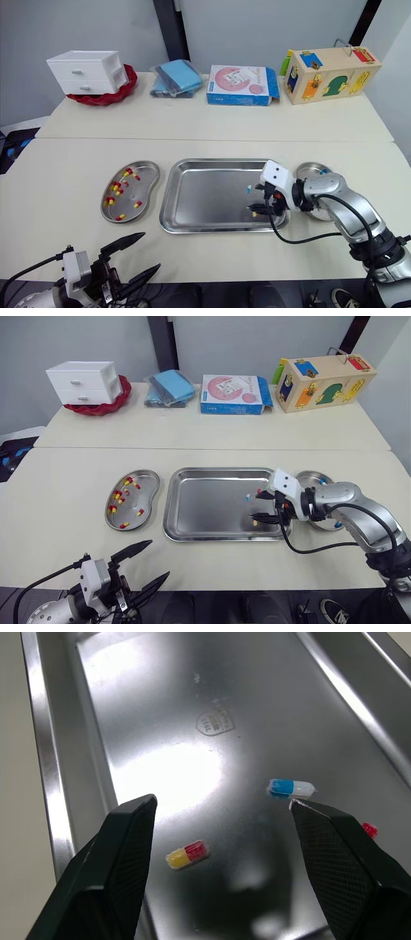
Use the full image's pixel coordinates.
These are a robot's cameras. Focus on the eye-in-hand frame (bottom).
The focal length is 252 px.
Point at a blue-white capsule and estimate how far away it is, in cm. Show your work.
Position in the image: (293, 787)
Edge pixels: (268, 785), (315, 789)
Apparent size = sqrt((315 - 268)^2 + (789 - 785)^2) = 47 px
Actual size: about 2.6 cm
Distance from the camera = focal length * actual size / apparent size = 252 * 2.6 / 47 = 13.9 cm
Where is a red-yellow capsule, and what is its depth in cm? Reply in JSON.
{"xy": [186, 853], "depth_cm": 12.8}
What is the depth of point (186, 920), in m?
0.122
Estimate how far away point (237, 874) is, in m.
0.128
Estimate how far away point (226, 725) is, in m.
0.162
